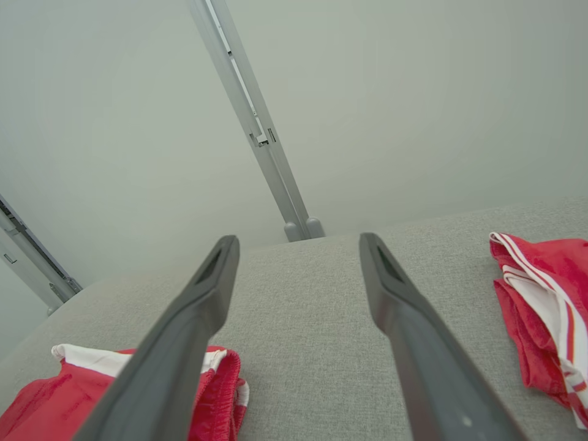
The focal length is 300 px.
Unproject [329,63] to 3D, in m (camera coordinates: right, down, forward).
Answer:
(0.075, -0.326, 0.626)

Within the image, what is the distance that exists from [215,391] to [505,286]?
0.262 meters

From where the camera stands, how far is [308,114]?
0.689 m

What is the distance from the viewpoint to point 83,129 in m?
0.850

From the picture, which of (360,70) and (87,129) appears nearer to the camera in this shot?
(360,70)

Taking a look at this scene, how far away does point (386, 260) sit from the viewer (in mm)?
96

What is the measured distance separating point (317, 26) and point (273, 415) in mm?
654

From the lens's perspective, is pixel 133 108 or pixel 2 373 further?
pixel 133 108

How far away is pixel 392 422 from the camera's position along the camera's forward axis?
0.220 metres

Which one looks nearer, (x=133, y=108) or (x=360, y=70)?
(x=360, y=70)

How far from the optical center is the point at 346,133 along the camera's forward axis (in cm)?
69.3

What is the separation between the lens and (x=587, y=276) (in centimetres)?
22.2

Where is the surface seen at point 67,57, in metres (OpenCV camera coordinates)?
(-0.587, -0.421, 0.747)

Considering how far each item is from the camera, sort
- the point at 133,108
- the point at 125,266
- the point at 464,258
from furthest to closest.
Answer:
the point at 125,266 → the point at 133,108 → the point at 464,258

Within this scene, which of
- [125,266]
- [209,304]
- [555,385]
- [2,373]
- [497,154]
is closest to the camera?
[209,304]

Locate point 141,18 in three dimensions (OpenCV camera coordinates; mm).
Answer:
(-345, -456, 660)

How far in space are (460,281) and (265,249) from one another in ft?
0.994

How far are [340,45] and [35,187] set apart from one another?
3.616 feet

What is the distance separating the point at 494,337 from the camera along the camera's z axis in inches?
9.68

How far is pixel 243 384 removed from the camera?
266mm

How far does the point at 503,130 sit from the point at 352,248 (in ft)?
1.479

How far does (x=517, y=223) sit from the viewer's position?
1.176 feet

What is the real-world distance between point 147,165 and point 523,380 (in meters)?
0.920
